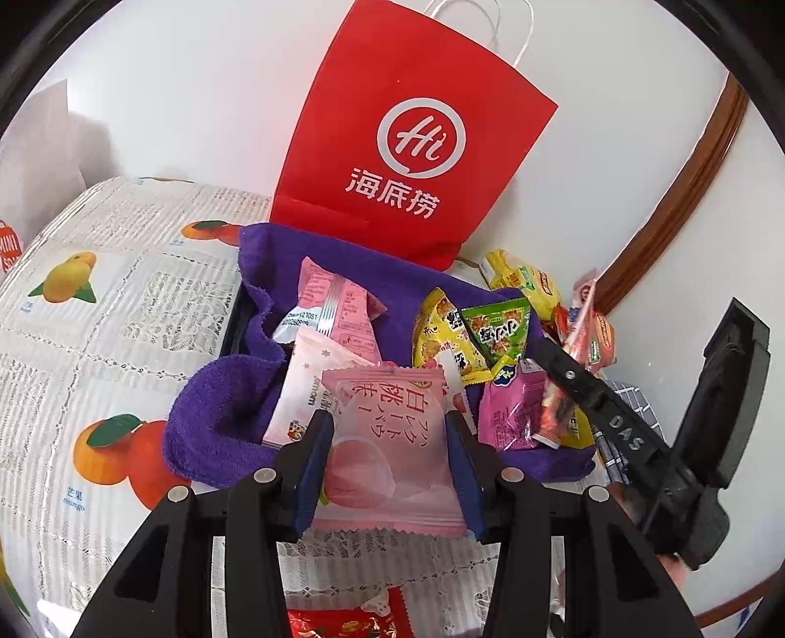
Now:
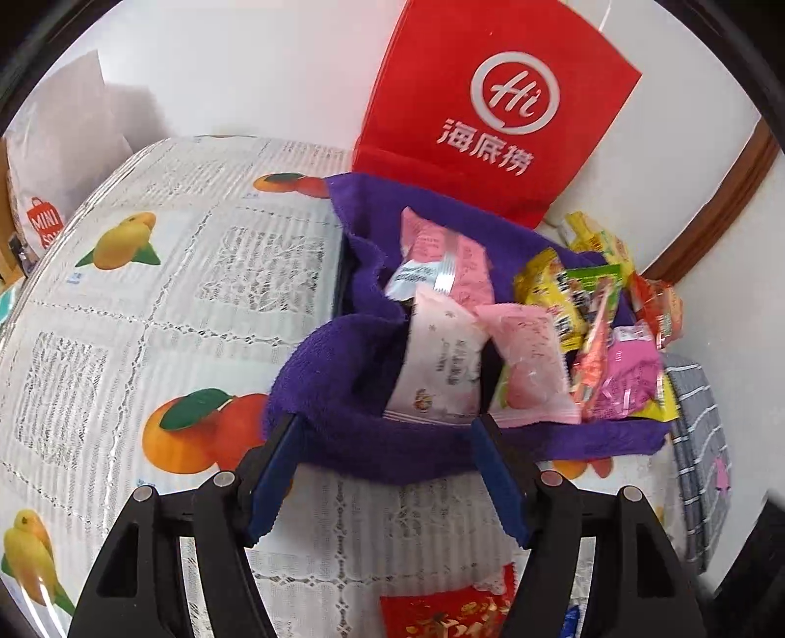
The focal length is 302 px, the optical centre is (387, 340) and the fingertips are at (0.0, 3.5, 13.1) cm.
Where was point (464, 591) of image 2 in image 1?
[351, 611]
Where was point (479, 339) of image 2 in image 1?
[351, 376]
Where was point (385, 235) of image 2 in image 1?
[285, 282]
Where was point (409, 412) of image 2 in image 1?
[284, 441]
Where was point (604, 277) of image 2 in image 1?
[511, 312]
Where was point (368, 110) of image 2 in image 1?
[285, 161]
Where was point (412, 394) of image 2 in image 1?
[286, 425]
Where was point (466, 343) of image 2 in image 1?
[337, 379]
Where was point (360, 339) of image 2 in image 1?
[241, 377]
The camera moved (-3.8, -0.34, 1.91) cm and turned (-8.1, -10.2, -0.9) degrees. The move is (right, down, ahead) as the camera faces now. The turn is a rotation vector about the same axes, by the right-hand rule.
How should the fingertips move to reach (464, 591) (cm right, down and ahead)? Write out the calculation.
Match in image 1: (351, 611)
Lens distortion: too large to triangulate
Depth ~ 10.9 cm
Right of the camera ~ 3.9 cm
Down from the camera ~ 12.7 cm
From the fingertips = (right, down, depth) - fingertips = (3.9, 12.7, 10.9) - (0.0, 3.5, 13.1) = (3.9, 9.2, -2.2) cm
Would the fingertips close on that exact spot? no
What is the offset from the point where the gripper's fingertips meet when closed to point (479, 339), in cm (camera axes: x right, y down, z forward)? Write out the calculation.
Match in image 1: (351, 376)
Lens distortion: small
Without the rotation = (351, 376) rotated by (8.1, 10.2, 0.9) degrees = (405, 333)
Shift in x = 405 - 479 = -74 px
Pixels from centre = 405 - 387 = 18 px
Depth = (focal length * move right - pixels from centre * move ahead) / shift = (302 * (-3.8) - 18 * 1.91) / (-74) = (-1147.6 - 34.38) / (-74) = -1181.98 / (-74) = 16.0 cm
Right of the camera ~ 5.0 cm
Down from the camera ~ -0.1 cm
From the fingertips = (right, down, depth) - fingertips = (5.0, -0.1, 16.0) - (0.0, 3.5, 13.1) = (5.0, -3.6, 2.9) cm
Would the fingertips close on that exact spot? no
